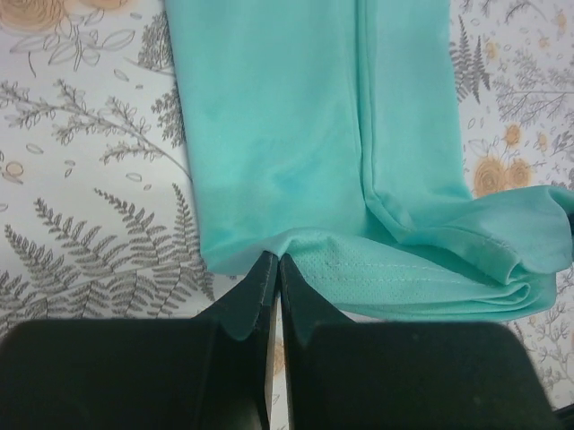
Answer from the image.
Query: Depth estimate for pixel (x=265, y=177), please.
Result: approx. 22.8 centimetres
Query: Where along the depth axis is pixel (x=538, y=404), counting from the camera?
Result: approx. 2.9 centimetres
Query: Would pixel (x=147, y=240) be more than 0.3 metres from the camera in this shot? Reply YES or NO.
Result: NO
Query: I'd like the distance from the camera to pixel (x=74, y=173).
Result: approx. 19.4 centimetres
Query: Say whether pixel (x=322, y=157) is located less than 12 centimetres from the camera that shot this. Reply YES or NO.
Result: NO
